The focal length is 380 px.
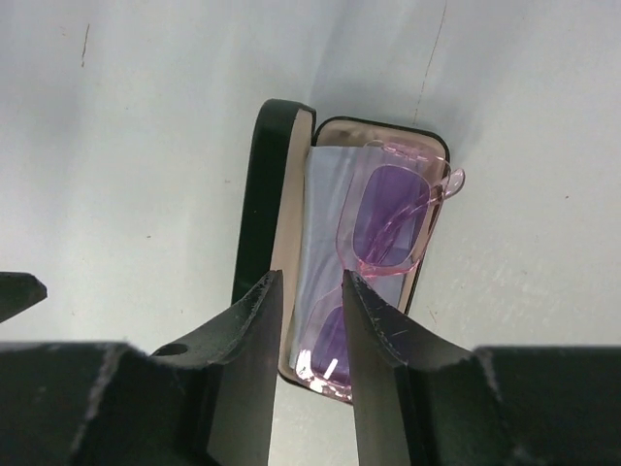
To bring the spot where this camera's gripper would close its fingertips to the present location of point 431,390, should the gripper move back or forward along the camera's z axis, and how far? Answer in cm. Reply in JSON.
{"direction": "back", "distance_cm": 10.3}

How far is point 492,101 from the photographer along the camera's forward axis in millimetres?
187

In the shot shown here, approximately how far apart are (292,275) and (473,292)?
0.337ft

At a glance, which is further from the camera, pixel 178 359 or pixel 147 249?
pixel 147 249

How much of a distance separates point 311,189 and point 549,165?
0.12 meters

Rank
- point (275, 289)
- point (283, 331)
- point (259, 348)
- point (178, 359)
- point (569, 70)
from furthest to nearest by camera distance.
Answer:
point (283, 331), point (569, 70), point (275, 289), point (259, 348), point (178, 359)

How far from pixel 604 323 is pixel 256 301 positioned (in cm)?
19.5

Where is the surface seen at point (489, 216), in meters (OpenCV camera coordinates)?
(0.093, -0.010, 0.201)

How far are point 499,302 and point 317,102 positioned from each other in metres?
0.15

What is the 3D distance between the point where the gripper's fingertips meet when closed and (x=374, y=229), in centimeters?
6.6

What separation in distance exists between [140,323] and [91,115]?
0.15m

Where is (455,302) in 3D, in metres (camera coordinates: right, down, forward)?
(0.080, 0.038, 0.216)

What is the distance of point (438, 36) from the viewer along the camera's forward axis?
18.6 cm

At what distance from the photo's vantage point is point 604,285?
0.20 m

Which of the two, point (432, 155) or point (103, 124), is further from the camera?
point (103, 124)

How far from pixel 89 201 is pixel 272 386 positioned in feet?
0.69

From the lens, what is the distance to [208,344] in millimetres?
79

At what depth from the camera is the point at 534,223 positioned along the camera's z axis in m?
0.20

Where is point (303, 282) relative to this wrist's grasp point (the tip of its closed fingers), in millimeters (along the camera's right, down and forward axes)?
(-6, 11, 74)

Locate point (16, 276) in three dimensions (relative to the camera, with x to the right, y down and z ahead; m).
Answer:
(-0.122, 0.017, 0.154)

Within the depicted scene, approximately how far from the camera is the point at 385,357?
0.07 meters

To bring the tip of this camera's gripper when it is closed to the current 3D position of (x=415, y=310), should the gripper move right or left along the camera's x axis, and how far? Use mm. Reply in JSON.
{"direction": "right", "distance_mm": 61}

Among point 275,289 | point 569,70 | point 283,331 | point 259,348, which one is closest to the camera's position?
point 259,348

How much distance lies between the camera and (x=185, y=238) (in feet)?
0.81

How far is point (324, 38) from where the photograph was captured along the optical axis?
199 mm

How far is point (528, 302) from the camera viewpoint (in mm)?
206

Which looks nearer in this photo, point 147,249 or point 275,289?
point 275,289
